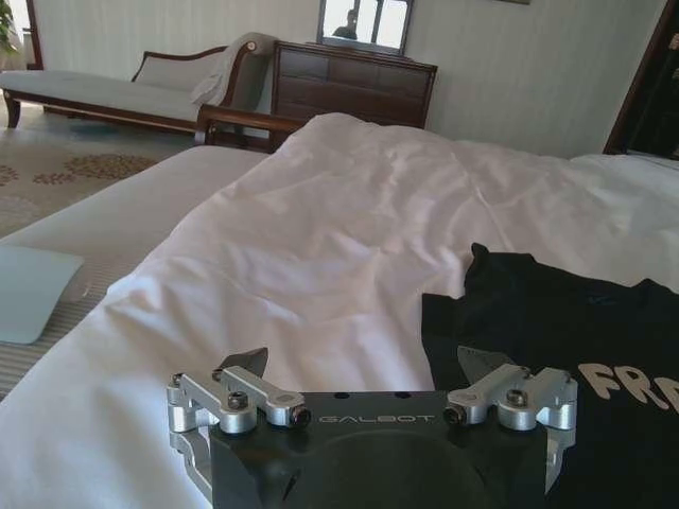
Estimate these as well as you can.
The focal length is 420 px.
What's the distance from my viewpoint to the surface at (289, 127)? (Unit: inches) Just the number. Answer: 66.4
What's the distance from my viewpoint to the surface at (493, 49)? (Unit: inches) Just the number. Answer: 125.7
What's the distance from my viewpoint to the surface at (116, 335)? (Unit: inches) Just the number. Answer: 12.4
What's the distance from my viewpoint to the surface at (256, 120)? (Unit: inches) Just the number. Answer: 67.0
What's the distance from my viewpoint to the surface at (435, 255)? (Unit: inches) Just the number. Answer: 23.2
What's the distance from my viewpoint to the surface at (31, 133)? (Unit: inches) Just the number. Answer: 117.6
